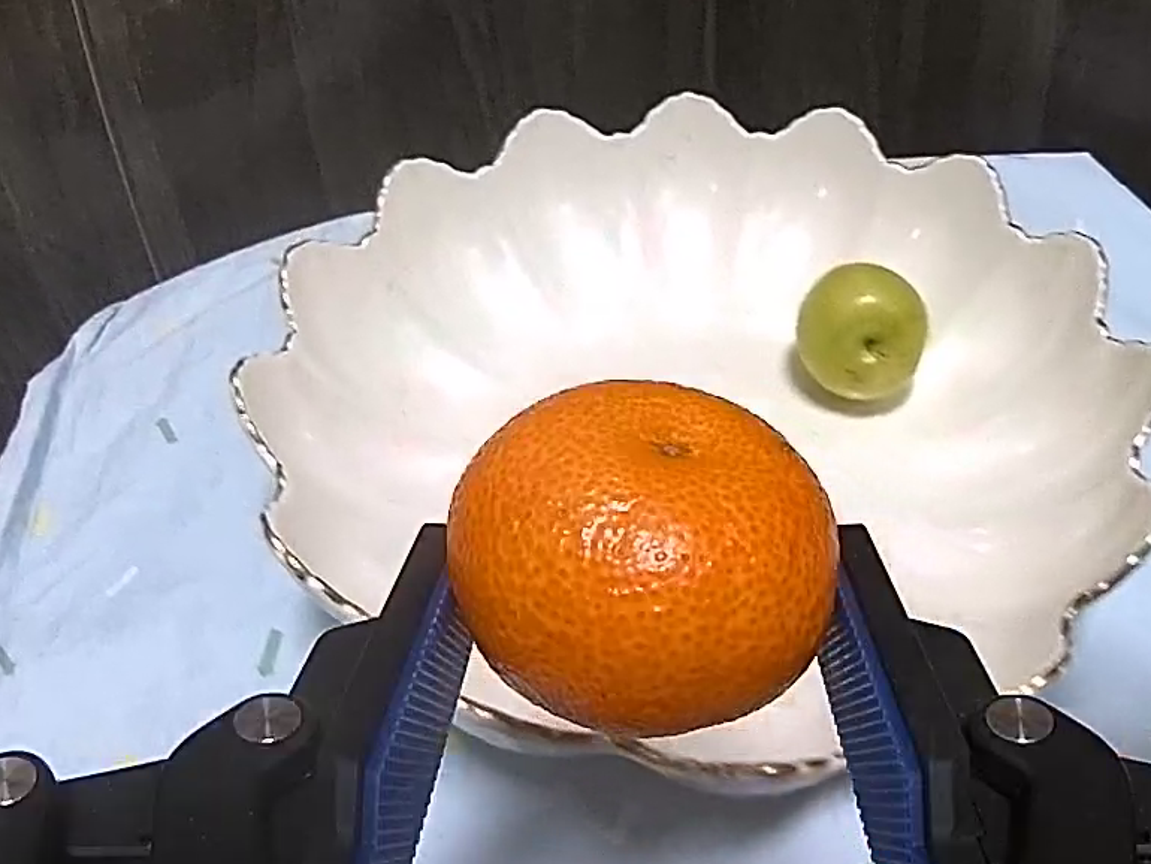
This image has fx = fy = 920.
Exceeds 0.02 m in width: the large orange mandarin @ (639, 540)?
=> Yes.
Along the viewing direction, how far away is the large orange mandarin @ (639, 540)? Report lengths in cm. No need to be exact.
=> Roughly 9 cm.
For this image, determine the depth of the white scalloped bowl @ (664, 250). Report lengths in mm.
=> Roughly 378 mm.
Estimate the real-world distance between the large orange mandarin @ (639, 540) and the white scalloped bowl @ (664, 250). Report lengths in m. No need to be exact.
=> Roughly 0.29 m.
